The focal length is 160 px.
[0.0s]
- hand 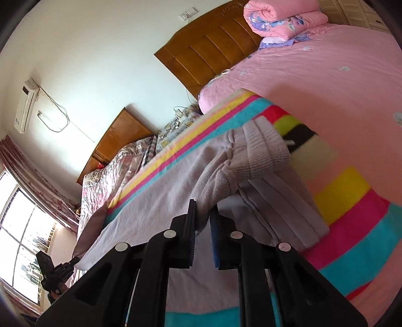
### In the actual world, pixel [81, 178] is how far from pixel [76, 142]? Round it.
0.6 meters

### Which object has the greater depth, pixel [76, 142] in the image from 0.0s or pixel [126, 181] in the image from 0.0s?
pixel [76, 142] in the image from 0.0s

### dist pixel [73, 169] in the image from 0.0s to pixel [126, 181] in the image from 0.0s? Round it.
1.5 meters

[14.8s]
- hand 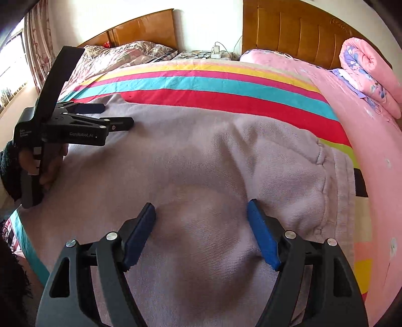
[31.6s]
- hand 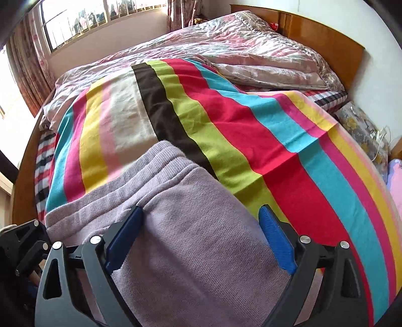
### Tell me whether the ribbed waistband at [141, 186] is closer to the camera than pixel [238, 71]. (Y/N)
Y

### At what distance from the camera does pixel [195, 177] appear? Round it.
0.1 meters

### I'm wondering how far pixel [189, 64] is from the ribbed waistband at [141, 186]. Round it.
0.4 meters

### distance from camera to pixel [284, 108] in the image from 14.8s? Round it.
0.2 meters

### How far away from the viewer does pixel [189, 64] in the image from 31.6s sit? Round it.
0.3 meters

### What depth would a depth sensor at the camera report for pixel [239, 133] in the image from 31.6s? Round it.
0.2 meters

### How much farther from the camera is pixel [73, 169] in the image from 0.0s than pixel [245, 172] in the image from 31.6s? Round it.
1.6 meters

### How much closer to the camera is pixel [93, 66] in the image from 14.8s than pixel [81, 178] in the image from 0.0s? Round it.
0.8 meters

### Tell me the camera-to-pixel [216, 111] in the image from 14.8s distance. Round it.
0.2 meters

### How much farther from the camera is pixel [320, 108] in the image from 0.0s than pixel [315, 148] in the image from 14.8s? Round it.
0.2 meters

